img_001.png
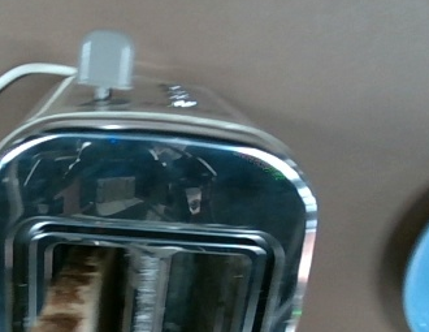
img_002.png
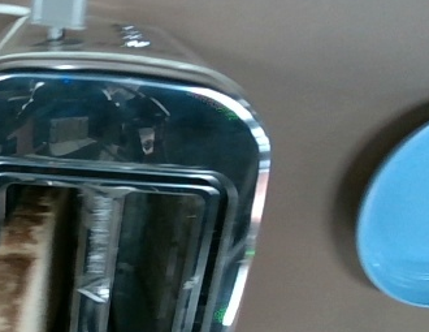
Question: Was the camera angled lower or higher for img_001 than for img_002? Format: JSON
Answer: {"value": "higher"}

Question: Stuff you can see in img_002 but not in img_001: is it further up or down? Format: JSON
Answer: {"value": "down"}

